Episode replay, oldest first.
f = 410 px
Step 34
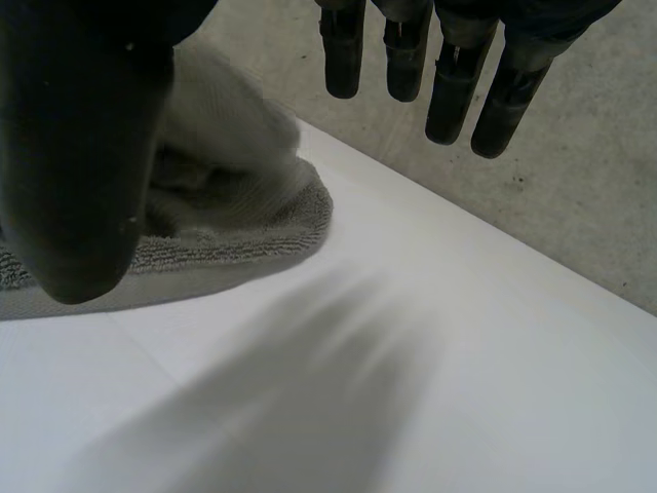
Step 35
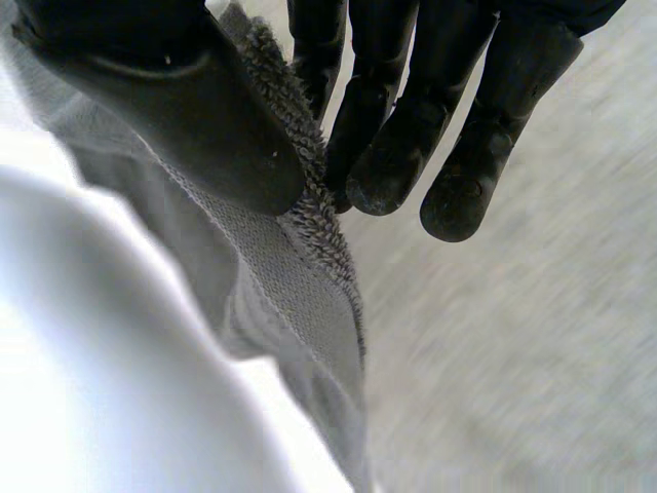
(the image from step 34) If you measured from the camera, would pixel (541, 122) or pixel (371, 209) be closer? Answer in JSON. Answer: {"estimate": "pixel (371, 209)"}
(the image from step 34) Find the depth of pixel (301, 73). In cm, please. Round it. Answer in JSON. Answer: {"estimate_cm": 72}
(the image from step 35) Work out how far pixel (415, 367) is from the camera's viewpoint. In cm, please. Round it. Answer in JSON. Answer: {"estimate_cm": 55}
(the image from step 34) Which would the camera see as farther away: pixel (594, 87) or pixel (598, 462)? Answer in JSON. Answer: {"estimate": "pixel (594, 87)"}
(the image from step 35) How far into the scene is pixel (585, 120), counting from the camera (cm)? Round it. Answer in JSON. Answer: {"estimate_cm": 50}
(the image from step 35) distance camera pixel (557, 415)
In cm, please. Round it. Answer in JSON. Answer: {"estimate_cm": 46}
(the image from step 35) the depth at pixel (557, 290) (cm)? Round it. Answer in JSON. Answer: {"estimate_cm": 49}
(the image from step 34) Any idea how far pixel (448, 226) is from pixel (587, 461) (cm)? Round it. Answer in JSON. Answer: {"estimate_cm": 32}
